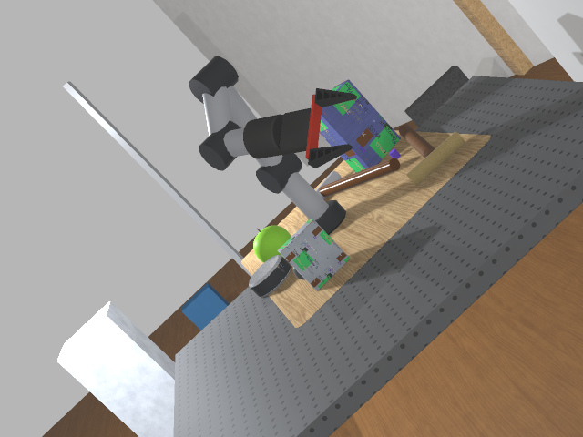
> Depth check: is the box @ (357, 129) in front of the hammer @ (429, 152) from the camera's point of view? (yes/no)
No.
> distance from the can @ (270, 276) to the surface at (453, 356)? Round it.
Roughly 1.3 m.
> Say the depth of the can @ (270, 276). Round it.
Roughly 1.6 m.
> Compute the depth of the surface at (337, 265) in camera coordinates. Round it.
Roughly 1.4 m.
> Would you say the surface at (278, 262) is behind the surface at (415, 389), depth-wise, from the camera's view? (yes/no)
No.
